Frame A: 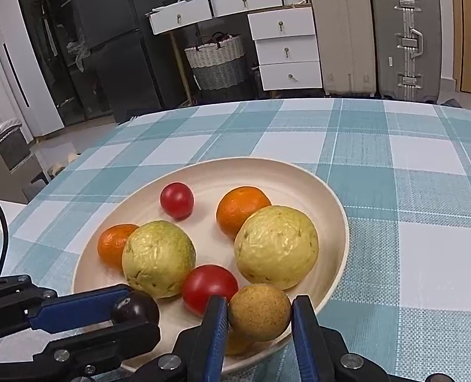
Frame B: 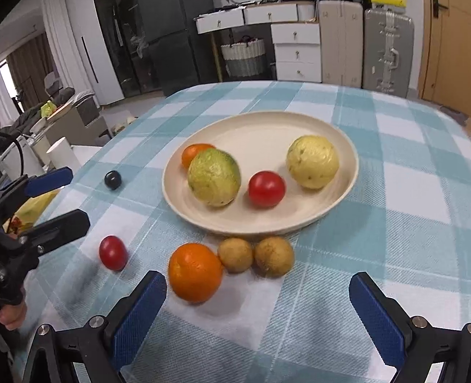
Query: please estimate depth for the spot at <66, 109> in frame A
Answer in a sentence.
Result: The image puts the spot at <66, 109> in frame A at a depth of 266.6 cm.
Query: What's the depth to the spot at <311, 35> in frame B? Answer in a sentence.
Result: The spot at <311, 35> in frame B lies at roughly 134.3 cm from the camera.
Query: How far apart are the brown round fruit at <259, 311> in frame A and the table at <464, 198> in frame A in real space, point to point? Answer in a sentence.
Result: Measured point to point, the brown round fruit at <259, 311> in frame A and the table at <464, 198> in frame A are 22.3 cm apart.
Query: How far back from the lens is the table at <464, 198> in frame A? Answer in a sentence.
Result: The table at <464, 198> in frame A is at a depth of 21.2 cm.
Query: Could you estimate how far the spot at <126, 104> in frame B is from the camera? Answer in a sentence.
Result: The z-distance from the camera to the spot at <126, 104> in frame B is 274.4 cm.
